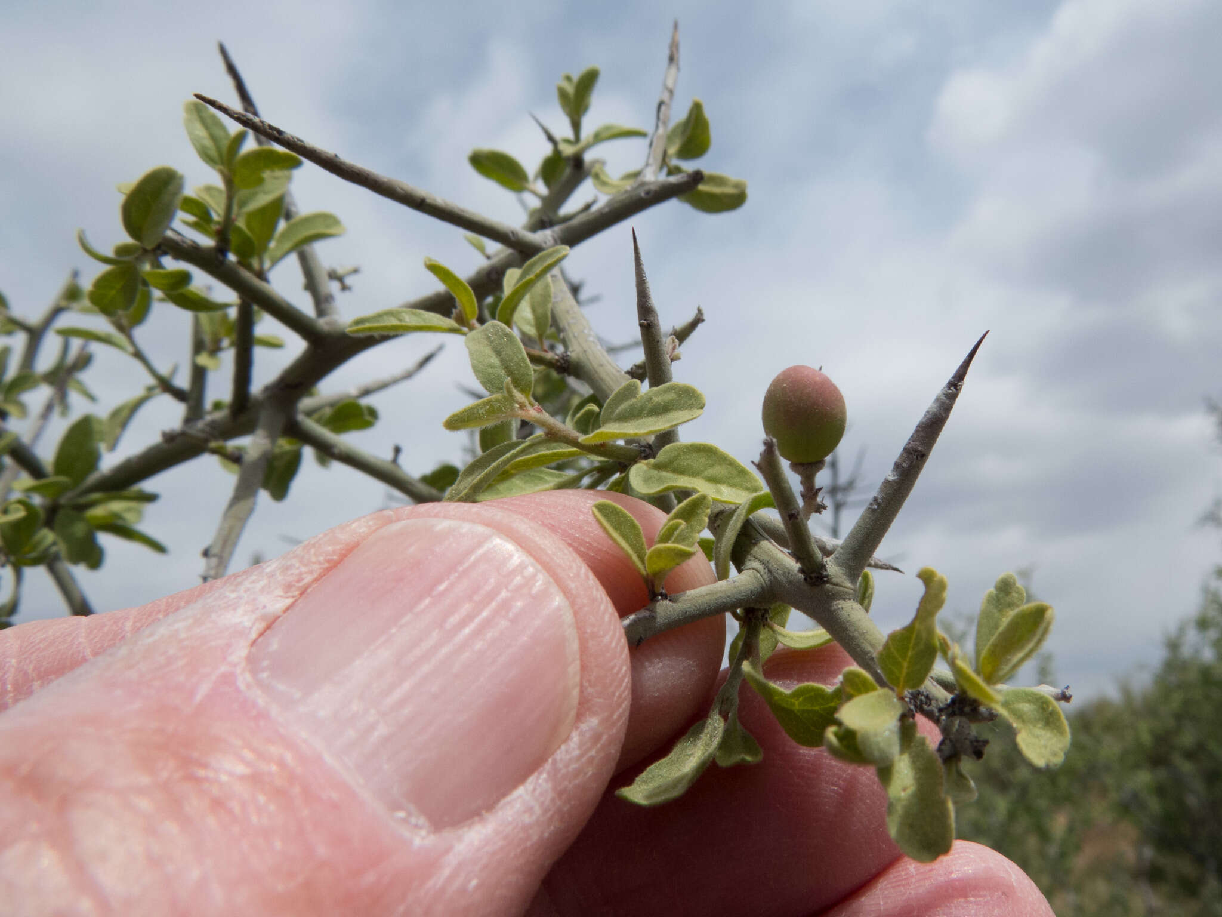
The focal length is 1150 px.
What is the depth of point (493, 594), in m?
0.068
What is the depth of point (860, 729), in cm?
4.9
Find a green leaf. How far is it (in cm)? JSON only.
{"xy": [918, 802], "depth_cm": 5.1}
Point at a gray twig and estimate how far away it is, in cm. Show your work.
Location: (384, 184)
Edge pixels: (196, 95), (540, 249)
Size in pixels = sqrt((540 - 196)^2 + (249 - 95)^2) = 377 px
Actual size: about 2.4 cm
Distance from the camera = focal length * actual size / size in pixels = 1150 * 2.4 / 377 = 7.3 cm
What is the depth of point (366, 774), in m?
0.063
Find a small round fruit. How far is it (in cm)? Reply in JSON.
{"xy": [804, 414], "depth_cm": 6.4}
